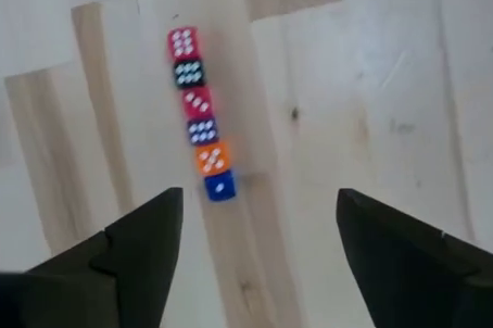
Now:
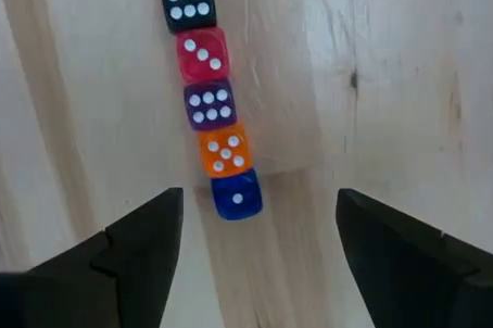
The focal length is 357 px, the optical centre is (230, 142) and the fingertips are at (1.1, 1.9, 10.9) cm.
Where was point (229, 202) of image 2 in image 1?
[215, 189]
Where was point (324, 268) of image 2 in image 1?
[282, 238]
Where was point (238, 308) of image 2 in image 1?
[224, 265]
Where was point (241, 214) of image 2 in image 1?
[223, 197]
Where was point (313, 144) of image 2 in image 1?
[271, 155]
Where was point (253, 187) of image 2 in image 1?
[229, 180]
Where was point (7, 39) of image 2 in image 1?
[86, 97]
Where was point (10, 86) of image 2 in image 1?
[87, 125]
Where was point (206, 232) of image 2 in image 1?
[203, 210]
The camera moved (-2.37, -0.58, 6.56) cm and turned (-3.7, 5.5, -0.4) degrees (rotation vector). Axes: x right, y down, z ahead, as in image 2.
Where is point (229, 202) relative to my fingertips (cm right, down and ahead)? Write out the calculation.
In image 1: (215, 189)
Lens distortion: small
With the camera's turn undone = (215, 189) rotated by (3.7, -5.5, 0.4) degrees = (180, 166)
Shift in x = 180 − 229 = -49 px
Pixels from centre = 180 − 230 = -50 px
Depth = (focal length × move right − pixels from centre × move ahead) / shift = (357 × (-2.37) − (-50) × 6.56) / (-49) = (-846.09 − (-328)) / (-49) = -518.09 / (-49) = 10.6 cm
Right of the camera = (x − centre x) × depth / focal length = (229 − 230) × 10.6 / 357 = 0.0 cm
Down from the camera = (y − centre y) × depth / focal length = (202 − 142) × 10.6 / 357 = 1.8 cm
From the fingertips = (right, down, depth) − fingertips = (0.0, 1.8, 10.6) − (1.1, 1.9, 10.9) = (-1.1, -0.1, -0.3) cm
Is that point where the fingertips would close? yes
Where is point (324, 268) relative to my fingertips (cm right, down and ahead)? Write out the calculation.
In image 1: (282, 238)
Lens distortion: small
With the camera's turn undone = (282, 238) rotated by (3.7, -5.5, 0.4) degrees = (246, 213)
Shift in x = 246 − 324 = -78 px
Pixels from centre = 246 − 230 = 16 px
Depth = (focal length × move right − pixels from centre × move ahead) / shift = (357 × (-2.37) − 16 × 6.56) / (-78) = (-846.09 − 104.96) / (-78) = -951.05 / (-78) = 12.2 cm
Right of the camera = (x − centre x) × depth / focal length = (324 − 230) × 12.2 / 357 = 3.2 cm
Down from the camera = (y − centre y) × depth / focal length = (268 − 142) × 12.2 / 357 = 4.3 cm
From the fingertips = (right, down, depth) − fingertips = (3.2, 4.3, 12.2) − (1.1, 1.9, 10.9) = (2.1, 2.4, 1.3) cm
Is that point where the fingertips would close? no
